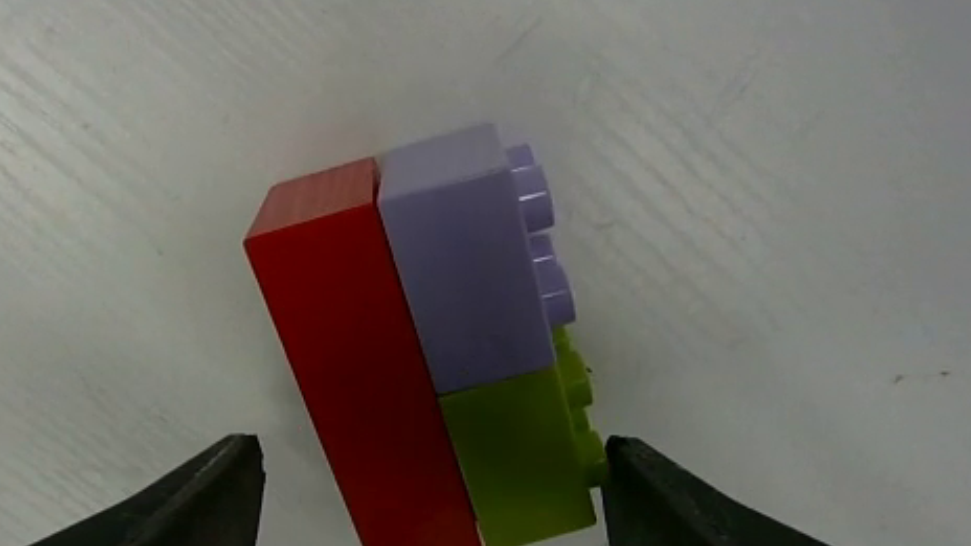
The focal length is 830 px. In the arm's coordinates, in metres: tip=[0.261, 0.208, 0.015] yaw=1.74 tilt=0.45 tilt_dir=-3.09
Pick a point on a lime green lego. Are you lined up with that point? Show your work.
Lime green lego: pixel (526, 444)
Spot straight below the gripper: (428, 453)
Offset right in the picture: about 0.014 m
Offset up in the picture: about 0.013 m
Picture right, in the arm's axes = (cos(yaw), sin(yaw)) = (cos(1.74), sin(1.74)) = (-0.168, 0.986)
Picture up, in the arm's axes = (-sin(yaw), cos(yaw)) = (-0.986, -0.168)
Move = offset right * picture right + offset up * picture up = 0.014 * (-0.168, 0.986) + 0.013 * (-0.986, -0.168) = (-0.015, 0.012) m
Goal = tip + move = (0.261, 0.208) + (-0.015, 0.012) = (0.246, 0.220) m
Distance to move = sqrt((-0.015)^2 + 0.012^2) = 0.019 m
Lined up (within 0.02 m)? 0.019 < 0.02, so yes
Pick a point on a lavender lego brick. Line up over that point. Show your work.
Lavender lego brick: pixel (461, 199)
Spot straight below the gripper: (428, 453)
Offset right in the picture: about 0.005 m
Offset up in the picture: about 0.051 m
Picture right, in the arm's axes = (cos(yaw), sin(yaw)) = (cos(1.74), sin(1.74)) = (-0.168, 0.986)
Picture up, in the arm's axes = (-sin(yaw), cos(yaw)) = (-0.986, -0.168)
Move = offset right * picture right + offset up * picture up = 0.005 * (-0.168, 0.986) + 0.051 * (-0.986, -0.168) = (-0.051, -0.004) m
Goal = tip + move = (0.261, 0.208) + (-0.051, -0.004) = (0.210, 0.204) m
Distance to move = sqrt((-0.051)^2 + (-0.004)^2) = 0.051 m
Lined up before the move (within 0.02 m)? 0.051 >= 0.02, so no
